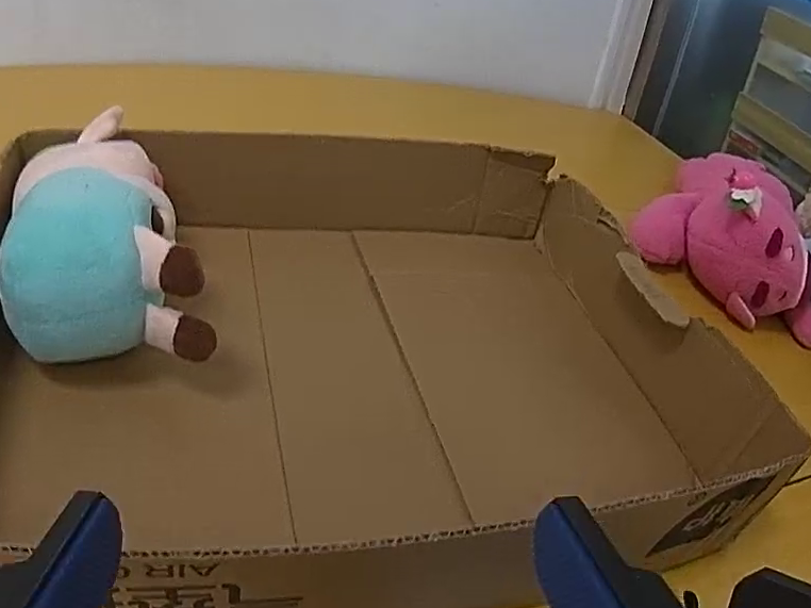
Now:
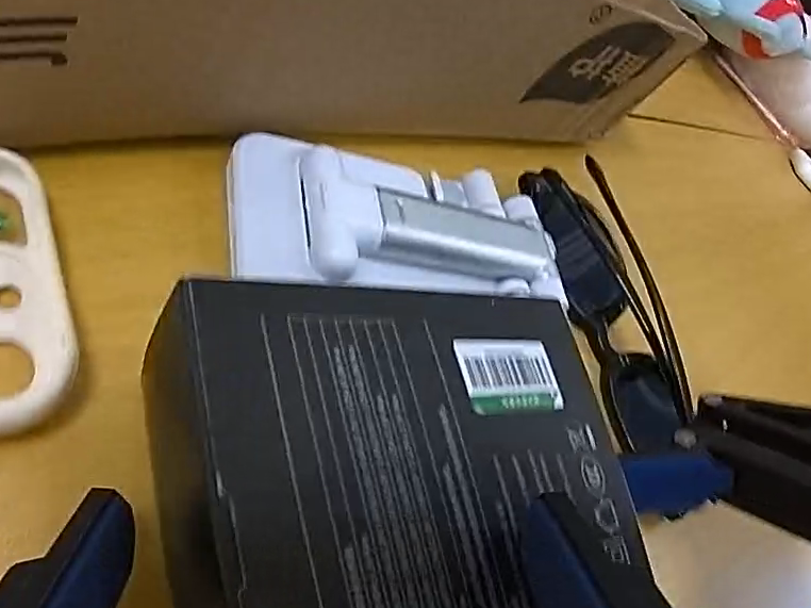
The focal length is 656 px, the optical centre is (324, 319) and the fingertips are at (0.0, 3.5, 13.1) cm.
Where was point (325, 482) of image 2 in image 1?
out of view
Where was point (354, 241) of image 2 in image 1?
out of view
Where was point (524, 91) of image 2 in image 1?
[647, 550]
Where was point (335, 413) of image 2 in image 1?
out of view
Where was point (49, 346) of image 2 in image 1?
out of view
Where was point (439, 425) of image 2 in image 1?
out of view
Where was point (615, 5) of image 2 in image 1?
[708, 490]
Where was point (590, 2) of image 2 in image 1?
[683, 500]
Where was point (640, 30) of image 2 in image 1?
[738, 488]
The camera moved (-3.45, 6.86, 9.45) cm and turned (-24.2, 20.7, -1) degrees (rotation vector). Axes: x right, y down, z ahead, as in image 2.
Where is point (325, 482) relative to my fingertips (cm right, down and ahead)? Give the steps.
Match in image 1: out of view, so can't triangulate
Depth by eye: about 10.7 cm
Right of the camera = (x - centre x) * depth / focal length = (325 - 324) * 10.7 / 656 = 0.0 cm
Down from the camera = (y - centre y) * depth / focal length = (482 - 319) * 10.7 / 656 = 2.7 cm
Offset = (right, down, depth) - fingertips = (0.0, 2.7, 10.7) - (0.0, 3.5, 13.1) = (0.0, -0.8, -2.4) cm
Between the fingers? maybe
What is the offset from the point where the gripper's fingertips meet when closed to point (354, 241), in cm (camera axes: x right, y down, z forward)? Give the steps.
Match in image 1: out of view, so can't triangulate
Depth by eye: about 17.1 cm
Right of the camera = (x - centre x) * depth / focal length = (354 - 324) * 17.1 / 656 = 0.8 cm
Down from the camera = (y - centre y) * depth / focal length = (241 - 319) * 17.1 / 656 = -2.0 cm
Offset = (right, down, depth) - fingertips = (0.8, -2.0, 17.1) - (0.0, 3.5, 13.1) = (0.8, -5.5, 4.0) cm
Between the fingers? no
